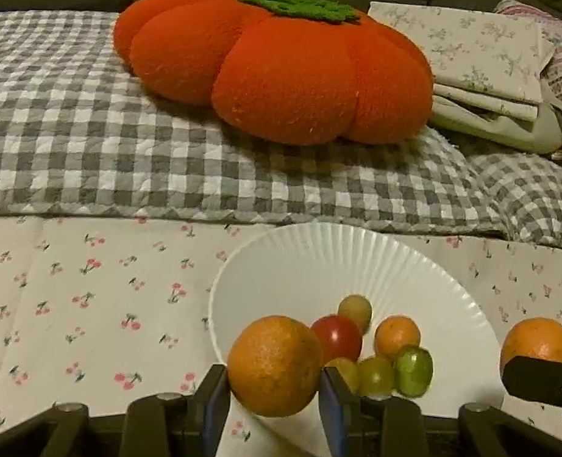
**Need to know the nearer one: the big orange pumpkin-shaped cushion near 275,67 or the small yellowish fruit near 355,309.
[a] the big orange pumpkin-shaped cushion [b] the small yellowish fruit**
b

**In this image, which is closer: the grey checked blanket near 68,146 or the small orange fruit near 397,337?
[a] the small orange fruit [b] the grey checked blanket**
a

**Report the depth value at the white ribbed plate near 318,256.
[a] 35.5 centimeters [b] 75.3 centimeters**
a

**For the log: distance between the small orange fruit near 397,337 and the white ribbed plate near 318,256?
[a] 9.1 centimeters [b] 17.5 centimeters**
a

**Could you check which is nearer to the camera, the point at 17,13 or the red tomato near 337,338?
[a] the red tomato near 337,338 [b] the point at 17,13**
a

